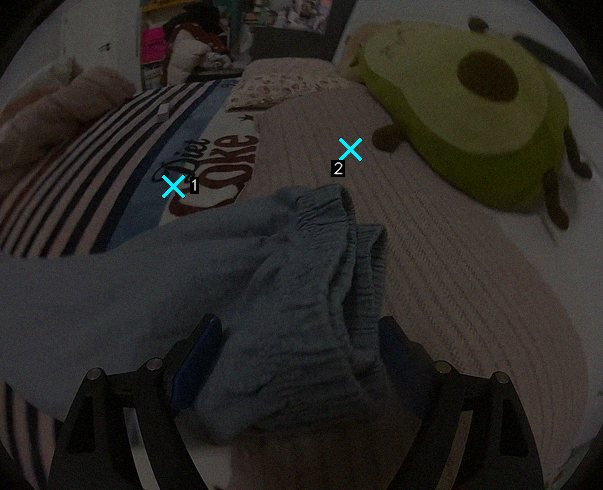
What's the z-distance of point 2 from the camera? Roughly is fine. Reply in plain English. Roughly 23 cm from the viewpoint.
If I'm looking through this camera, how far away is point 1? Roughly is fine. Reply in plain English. Roughly 28 cm.
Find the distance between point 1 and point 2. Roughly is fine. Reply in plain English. I'd say 24 cm.
